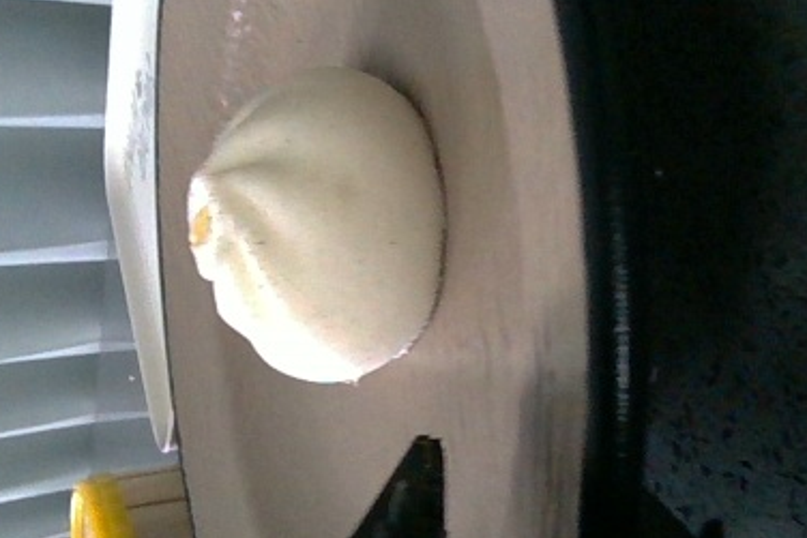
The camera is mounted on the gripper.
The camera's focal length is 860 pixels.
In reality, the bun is 1.7 inches wide.
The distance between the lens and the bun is 5.4 inches.
